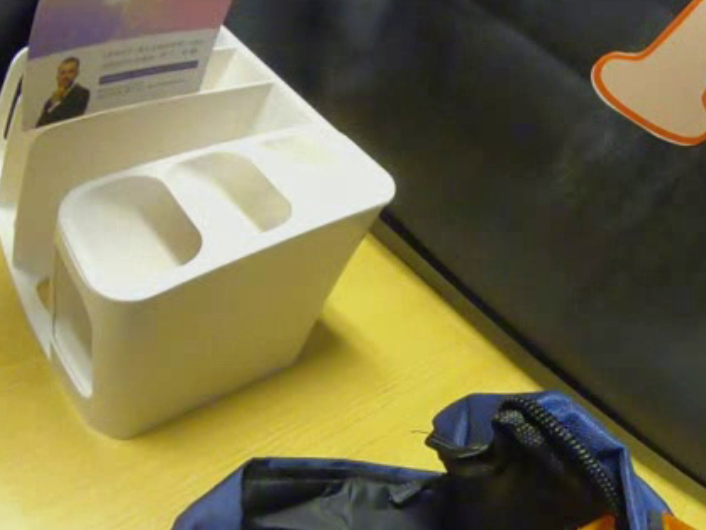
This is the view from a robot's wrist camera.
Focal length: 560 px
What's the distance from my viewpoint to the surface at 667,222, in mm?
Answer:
Around 442 mm.
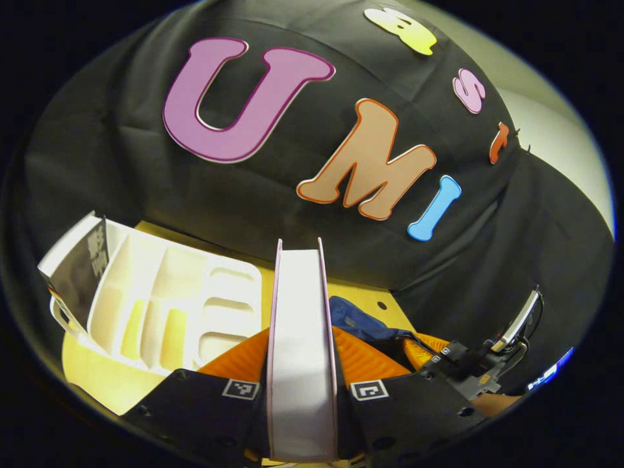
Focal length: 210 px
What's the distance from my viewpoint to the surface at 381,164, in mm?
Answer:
Around 461 mm.
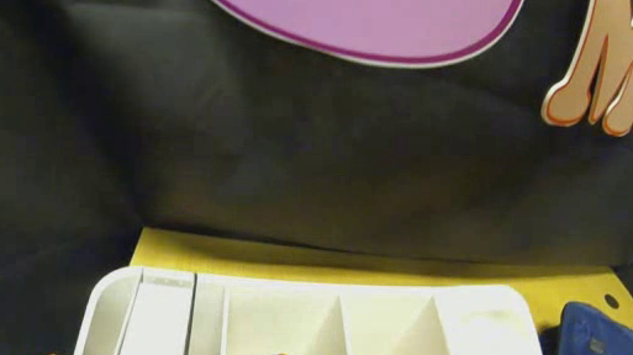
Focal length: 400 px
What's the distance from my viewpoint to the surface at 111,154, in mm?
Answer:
Around 377 mm.
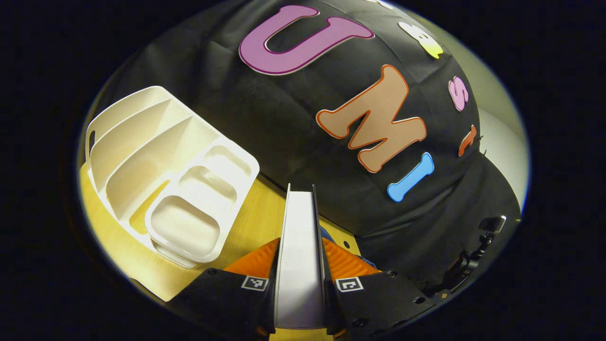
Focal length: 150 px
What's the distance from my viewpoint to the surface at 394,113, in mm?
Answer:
Around 355 mm.
